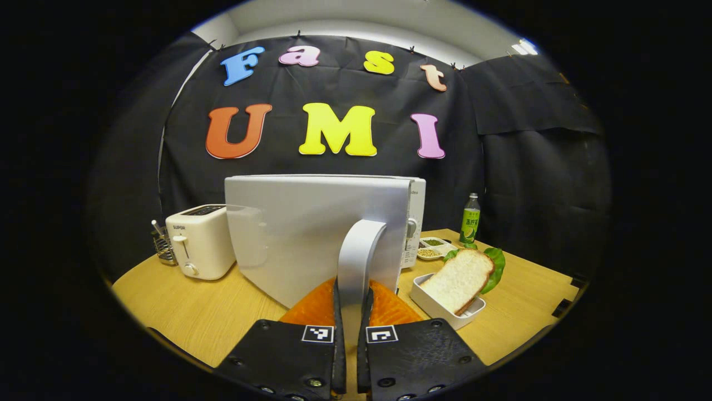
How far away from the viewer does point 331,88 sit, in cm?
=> 68.6 centimeters.
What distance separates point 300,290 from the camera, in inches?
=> 6.8 inches.
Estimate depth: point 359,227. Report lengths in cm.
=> 11.7 centimeters.
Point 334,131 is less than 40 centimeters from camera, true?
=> Nope.
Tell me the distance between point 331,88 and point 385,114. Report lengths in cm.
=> 30.1 centimeters.
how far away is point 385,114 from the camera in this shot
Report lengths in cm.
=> 74.5 centimeters.
